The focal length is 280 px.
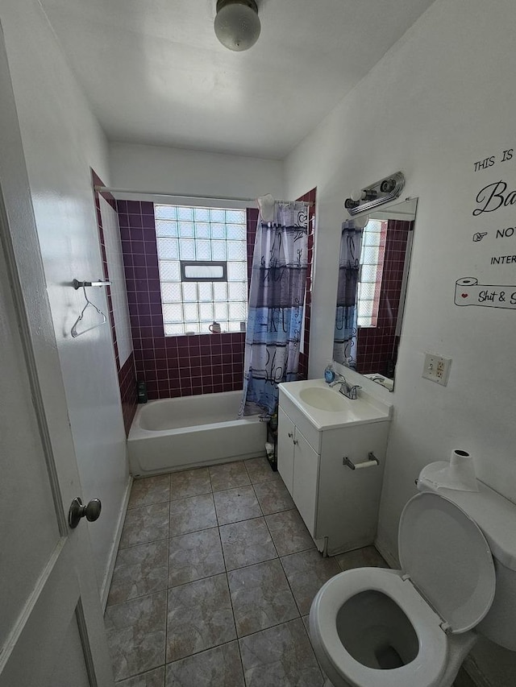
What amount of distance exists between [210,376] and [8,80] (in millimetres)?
2624

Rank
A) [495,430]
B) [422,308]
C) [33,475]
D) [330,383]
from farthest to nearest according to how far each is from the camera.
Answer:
[330,383], [422,308], [495,430], [33,475]

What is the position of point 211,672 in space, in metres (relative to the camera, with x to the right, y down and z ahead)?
(-0.19, 1.35, 1.15)

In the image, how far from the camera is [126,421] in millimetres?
2254

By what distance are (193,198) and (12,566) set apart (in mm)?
2607

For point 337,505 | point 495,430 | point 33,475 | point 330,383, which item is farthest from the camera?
point 330,383

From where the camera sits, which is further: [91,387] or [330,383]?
[330,383]

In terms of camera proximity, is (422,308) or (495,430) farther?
(422,308)

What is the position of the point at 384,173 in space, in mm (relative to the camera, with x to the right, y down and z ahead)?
(663, -889, 1463)

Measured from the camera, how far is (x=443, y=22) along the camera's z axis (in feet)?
3.59

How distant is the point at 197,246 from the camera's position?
9.14 ft

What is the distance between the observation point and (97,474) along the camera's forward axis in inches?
57.4

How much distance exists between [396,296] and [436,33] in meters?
1.06

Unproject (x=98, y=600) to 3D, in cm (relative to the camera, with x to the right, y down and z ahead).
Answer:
(-46, 74, 81)

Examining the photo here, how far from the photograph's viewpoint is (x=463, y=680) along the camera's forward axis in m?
1.11

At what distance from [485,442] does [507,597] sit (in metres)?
0.46

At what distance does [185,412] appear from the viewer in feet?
9.62

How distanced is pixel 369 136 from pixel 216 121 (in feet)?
3.57

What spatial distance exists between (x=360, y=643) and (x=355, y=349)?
53.4 inches

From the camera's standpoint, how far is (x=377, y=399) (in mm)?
1627

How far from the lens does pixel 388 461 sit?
5.12 feet

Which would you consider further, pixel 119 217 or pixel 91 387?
pixel 119 217

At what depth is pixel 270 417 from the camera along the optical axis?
8.07 ft
